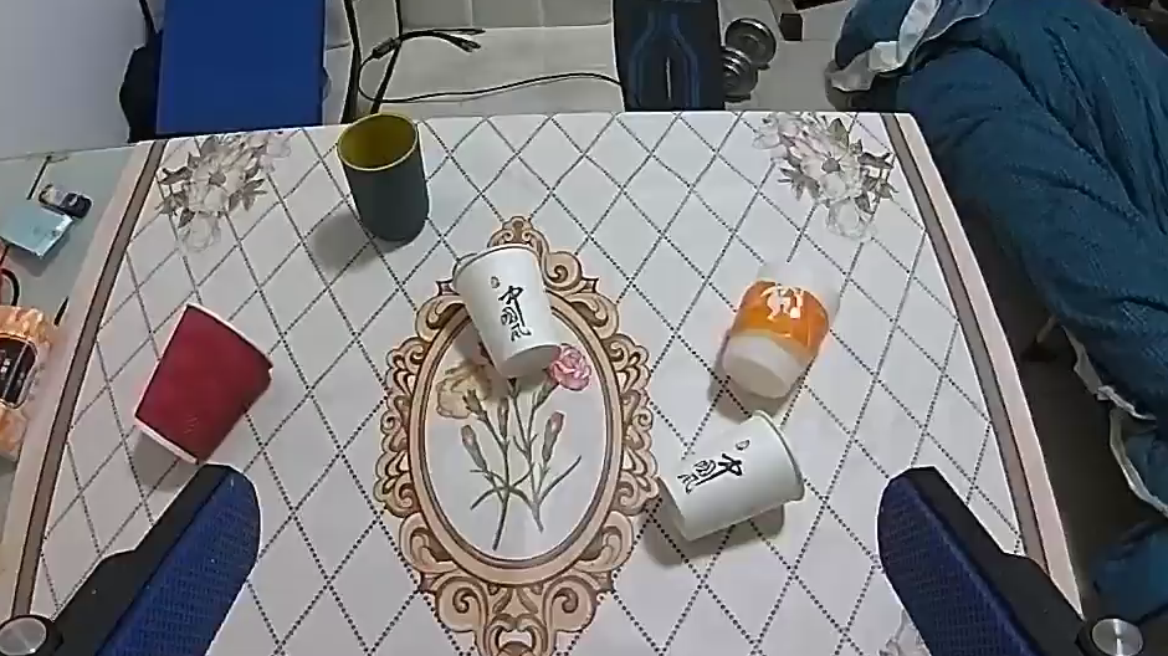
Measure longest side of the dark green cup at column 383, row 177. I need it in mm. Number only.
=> 120
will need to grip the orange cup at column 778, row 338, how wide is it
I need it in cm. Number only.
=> 7
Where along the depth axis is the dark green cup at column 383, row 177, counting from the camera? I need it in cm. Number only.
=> 62
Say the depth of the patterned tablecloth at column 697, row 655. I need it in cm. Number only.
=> 47
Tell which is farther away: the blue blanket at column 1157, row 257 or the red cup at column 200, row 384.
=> blue blanket
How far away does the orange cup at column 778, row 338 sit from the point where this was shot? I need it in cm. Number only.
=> 56
